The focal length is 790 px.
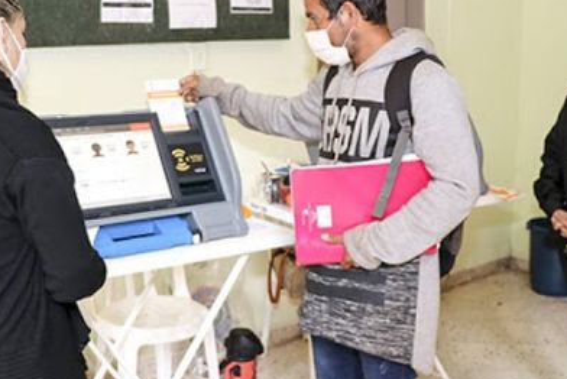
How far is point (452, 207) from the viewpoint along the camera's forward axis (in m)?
1.69

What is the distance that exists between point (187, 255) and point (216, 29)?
53.2 inches

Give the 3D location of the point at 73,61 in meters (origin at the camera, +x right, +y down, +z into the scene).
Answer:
(-0.70, -0.43, 2.63)

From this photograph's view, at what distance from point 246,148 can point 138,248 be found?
1419mm

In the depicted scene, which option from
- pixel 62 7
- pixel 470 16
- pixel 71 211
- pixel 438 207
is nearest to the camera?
pixel 71 211

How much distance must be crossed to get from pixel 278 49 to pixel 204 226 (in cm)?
147

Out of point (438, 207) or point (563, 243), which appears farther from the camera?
point (563, 243)

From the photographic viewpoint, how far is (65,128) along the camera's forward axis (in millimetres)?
1813

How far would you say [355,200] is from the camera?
1.78m

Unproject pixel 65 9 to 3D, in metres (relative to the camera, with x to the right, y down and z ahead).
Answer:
(-0.70, -0.58, 2.53)

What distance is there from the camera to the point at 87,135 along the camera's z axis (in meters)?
1.83

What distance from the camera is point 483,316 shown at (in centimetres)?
379

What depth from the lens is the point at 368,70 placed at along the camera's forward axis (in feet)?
5.90

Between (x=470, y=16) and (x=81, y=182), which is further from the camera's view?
(x=470, y=16)

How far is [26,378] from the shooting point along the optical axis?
51.5 inches

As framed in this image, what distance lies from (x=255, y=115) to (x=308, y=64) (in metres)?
1.04

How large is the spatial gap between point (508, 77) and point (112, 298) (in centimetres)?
252

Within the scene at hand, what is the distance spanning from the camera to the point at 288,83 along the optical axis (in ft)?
10.6

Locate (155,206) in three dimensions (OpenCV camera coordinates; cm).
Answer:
(-30, 4, 184)

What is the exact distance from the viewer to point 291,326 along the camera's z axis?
344cm

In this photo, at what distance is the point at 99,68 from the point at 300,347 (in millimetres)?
1457

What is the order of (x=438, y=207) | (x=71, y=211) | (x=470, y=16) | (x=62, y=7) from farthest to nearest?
(x=470, y=16) → (x=62, y=7) → (x=438, y=207) → (x=71, y=211)

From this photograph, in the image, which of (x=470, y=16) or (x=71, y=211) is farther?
(x=470, y=16)
